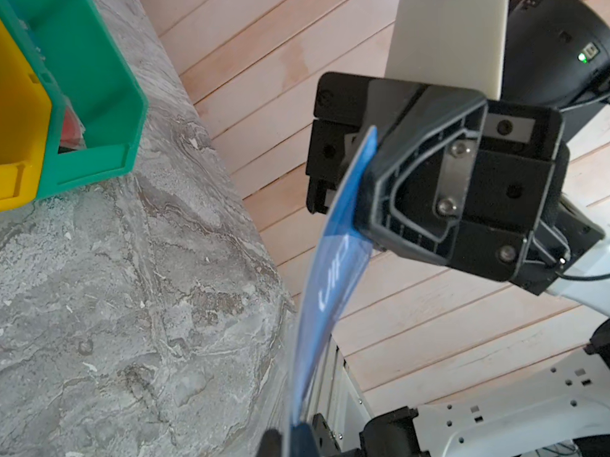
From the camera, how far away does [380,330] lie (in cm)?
80.6

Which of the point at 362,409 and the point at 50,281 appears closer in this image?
the point at 50,281

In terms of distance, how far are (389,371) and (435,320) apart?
0.434 ft

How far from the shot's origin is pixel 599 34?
0.209m

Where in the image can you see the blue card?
[327, 275]

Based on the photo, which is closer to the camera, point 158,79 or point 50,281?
point 50,281

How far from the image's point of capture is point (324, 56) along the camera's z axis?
27.43 inches

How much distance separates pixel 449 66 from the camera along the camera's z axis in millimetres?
177

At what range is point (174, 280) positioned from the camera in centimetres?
43.2

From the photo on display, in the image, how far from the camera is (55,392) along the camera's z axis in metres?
0.267

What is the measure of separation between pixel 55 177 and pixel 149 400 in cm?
17.9

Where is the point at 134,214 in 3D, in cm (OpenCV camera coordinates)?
(-17.4, -1.3, 41.4)

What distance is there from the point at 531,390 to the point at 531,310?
1.154 feet

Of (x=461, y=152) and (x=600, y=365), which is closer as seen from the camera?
(x=461, y=152)

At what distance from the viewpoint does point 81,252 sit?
0.331 m

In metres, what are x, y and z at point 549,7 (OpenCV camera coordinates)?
(0.126, -0.108, 0.218)

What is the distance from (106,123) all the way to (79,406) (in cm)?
22.3

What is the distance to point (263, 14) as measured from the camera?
69.3 cm
